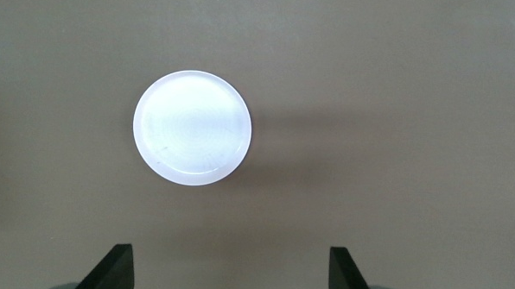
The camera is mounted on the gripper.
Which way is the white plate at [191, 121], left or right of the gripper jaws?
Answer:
Hmm, left.
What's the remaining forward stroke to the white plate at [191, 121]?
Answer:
The white plate at [191, 121] is 38.2 cm ahead.
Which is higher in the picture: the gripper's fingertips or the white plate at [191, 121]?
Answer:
The white plate at [191, 121] is higher in the picture.
